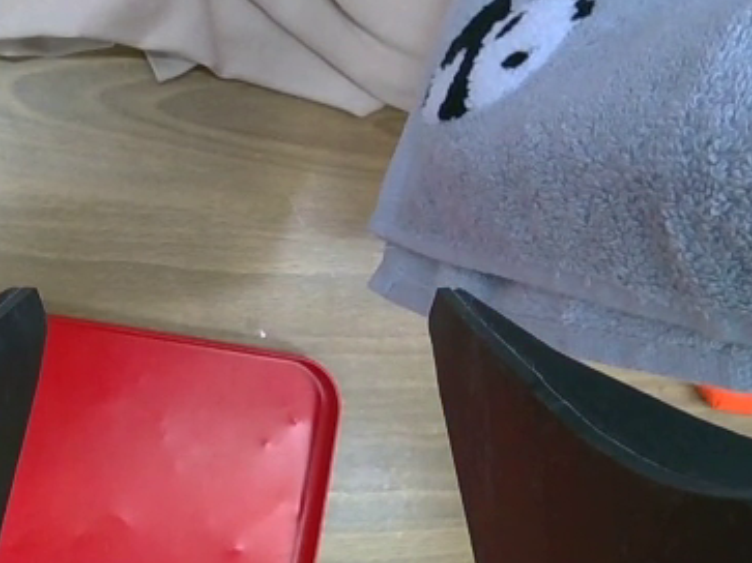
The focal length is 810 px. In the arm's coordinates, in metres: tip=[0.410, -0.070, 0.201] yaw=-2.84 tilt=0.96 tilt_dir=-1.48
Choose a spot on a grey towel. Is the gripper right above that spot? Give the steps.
Grey towel: at (661, 154)
Spot straight below the gripper: (118, 275)
Offset right in the image ≈ 0.061 m
Offset up in the image ≈ 0.026 m
Image right, in the arm's axes = (cos(yaw), sin(yaw)) = (cos(-2.84), sin(-2.84)) = (-0.955, -0.297)
Image up, in the arm's axes = (-sin(yaw), cos(yaw)) = (0.297, -0.955)
Move = offset right * image right + offset up * image up = 0.061 * (-0.955, -0.297) + 0.026 * (0.297, -0.955) = (-0.051, -0.043) m
Goal = tip + move = (0.410, -0.070) + (-0.051, -0.043) = (0.359, -0.113) m
Distance to move = sqrt((-0.051)^2 + (-0.043)^2) = 0.067 m
Lined up (within 0.02 m)? 0.067 >= 0.02, so no
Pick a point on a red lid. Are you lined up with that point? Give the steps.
Red lid: at (160, 545)
Spot straight below the gripper: (118, 275)
Offset right in the image ≈ 0.018 m
Offset up in the image ≈ -0.108 m
Image right, in the arm's axes = (cos(yaw), sin(yaw)) = (cos(-2.84), sin(-2.84)) = (-0.955, -0.297)
Image up, in the arm's axes = (-sin(yaw), cos(yaw)) = (0.297, -0.955)
Move = offset right * image right + offset up * image up = 0.018 * (-0.955, -0.297) + (-0.108) * (0.297, -0.955) = (-0.049, 0.098) m
Goal = tip + move = (0.410, -0.070) + (-0.049, 0.098) = (0.361, 0.028) m
Distance to move = sqrt((-0.049)^2 + 0.098^2) = 0.110 m
Lined up (within 0.02 m)? 0.110 >= 0.02, so no
